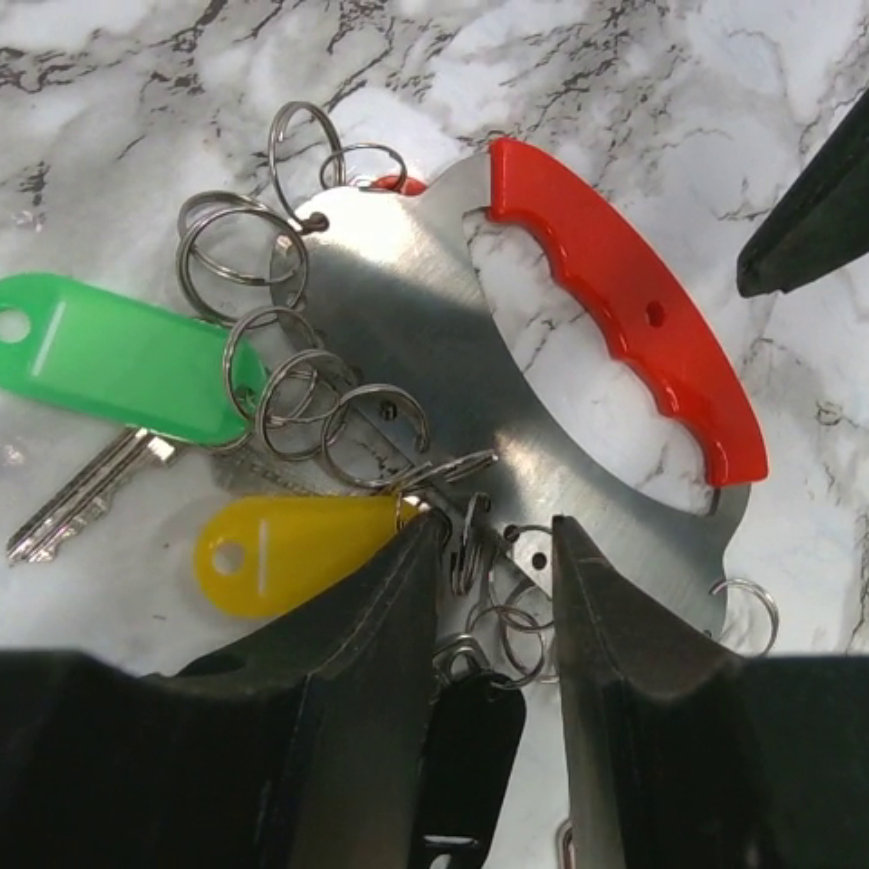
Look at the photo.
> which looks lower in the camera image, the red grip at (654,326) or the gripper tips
the gripper tips
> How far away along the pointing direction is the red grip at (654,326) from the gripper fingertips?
64 millimetres
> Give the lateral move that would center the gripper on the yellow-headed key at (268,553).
left by 41 millimetres
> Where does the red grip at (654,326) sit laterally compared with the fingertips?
right by 41 millimetres
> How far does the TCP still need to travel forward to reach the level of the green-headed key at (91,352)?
11 millimetres
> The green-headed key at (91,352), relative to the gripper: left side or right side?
left
